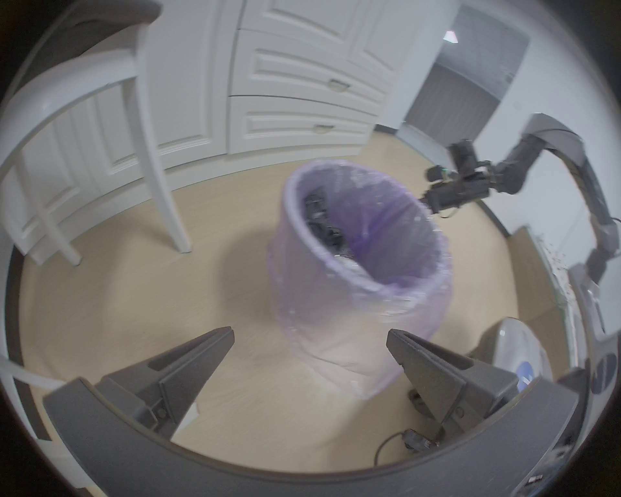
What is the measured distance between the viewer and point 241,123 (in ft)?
1.334

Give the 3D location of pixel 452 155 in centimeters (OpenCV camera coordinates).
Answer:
(28.4, -18.7, 24.2)

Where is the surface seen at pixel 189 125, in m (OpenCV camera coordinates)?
(-0.318, -0.324, 0.316)

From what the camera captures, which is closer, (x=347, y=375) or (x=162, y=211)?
(x=162, y=211)

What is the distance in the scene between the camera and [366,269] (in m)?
0.320

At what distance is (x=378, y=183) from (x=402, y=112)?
8.103 feet

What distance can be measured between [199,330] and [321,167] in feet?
1.158

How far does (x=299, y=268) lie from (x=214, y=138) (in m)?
0.493

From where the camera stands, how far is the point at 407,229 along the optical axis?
0.258 metres

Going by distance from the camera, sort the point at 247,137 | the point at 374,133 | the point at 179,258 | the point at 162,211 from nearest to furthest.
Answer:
the point at 162,211 < the point at 179,258 < the point at 247,137 < the point at 374,133

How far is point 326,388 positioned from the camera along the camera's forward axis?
0.851 ft

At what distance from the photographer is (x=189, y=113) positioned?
0.291m

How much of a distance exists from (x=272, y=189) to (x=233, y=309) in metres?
0.403

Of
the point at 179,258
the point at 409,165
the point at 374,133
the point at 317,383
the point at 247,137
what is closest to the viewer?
the point at 317,383

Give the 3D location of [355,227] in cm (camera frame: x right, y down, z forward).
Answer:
(8.6, -4.1, 31.3)

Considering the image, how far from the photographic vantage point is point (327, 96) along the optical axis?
1.598 ft

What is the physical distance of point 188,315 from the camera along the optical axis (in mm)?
269

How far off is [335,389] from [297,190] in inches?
13.76

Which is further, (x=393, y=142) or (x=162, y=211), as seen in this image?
(x=393, y=142)

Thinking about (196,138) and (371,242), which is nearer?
(371,242)

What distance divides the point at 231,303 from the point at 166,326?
5.64 inches

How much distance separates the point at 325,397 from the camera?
0.249 meters

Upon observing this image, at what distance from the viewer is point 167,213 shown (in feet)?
0.792
